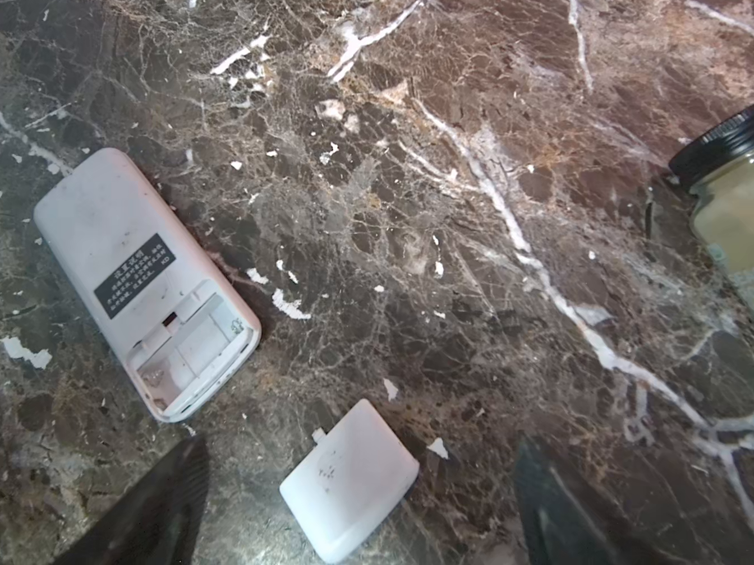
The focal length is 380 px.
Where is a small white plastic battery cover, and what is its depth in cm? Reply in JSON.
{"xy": [349, 500], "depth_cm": 14.7}
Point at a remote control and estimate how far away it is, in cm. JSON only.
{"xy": [127, 254], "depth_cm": 17.7}
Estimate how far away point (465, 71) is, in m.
0.204
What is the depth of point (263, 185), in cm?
19.9
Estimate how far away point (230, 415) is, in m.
0.168
